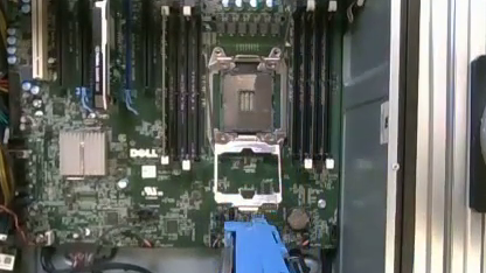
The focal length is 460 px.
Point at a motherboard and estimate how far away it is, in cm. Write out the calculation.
Position in the image: (176, 68)
Endpoints: (16, 88), (339, 88)
Span in pixels = 339 − 16 = 323 px
Physical span ≈ 31.2 cm
Distance = focal length × physical span / span in pixels = 460 × 31.2 / 323 = 44.4 cm
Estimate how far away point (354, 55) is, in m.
0.42
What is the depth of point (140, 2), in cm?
43.5
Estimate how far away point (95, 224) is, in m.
0.45
